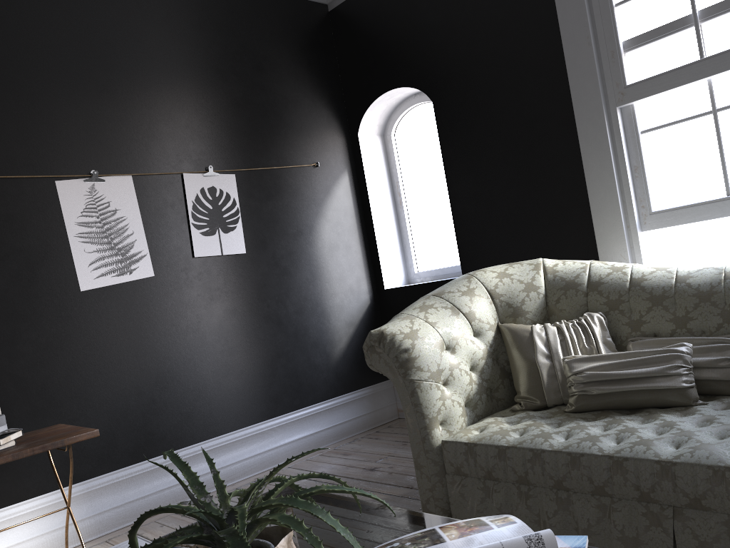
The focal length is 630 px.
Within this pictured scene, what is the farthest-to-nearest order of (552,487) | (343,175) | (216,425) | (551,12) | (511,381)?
(343,175) → (216,425) → (551,12) → (511,381) → (552,487)

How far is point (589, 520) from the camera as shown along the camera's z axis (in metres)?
2.29

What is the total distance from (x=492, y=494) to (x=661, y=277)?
1.34 meters

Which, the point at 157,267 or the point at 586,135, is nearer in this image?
the point at 586,135

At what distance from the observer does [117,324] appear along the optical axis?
3835 mm

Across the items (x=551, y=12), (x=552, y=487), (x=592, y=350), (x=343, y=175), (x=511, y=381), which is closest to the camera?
(x=552, y=487)

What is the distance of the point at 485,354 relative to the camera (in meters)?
3.16

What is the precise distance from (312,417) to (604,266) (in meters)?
2.43

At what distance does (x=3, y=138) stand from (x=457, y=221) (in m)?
2.94

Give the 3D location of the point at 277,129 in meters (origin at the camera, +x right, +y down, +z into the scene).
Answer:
(-0.67, -1.20, 4.82)

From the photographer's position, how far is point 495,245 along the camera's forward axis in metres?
4.42

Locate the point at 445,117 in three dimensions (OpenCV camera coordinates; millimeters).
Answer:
(583, -1229, 4592)

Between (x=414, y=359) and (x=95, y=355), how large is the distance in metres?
2.00

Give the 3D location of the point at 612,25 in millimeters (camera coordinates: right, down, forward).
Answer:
(1386, -1461, 3537)

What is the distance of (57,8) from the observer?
12.5ft

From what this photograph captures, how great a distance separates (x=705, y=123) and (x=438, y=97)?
1.87 meters

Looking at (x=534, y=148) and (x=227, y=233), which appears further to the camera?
(x=227, y=233)

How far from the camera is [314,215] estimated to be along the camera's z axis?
195 inches

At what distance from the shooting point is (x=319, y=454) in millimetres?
4564

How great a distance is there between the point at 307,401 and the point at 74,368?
5.56 feet

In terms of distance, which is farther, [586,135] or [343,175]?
[343,175]

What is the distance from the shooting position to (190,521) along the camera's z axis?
3585mm

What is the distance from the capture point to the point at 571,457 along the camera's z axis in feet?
7.68
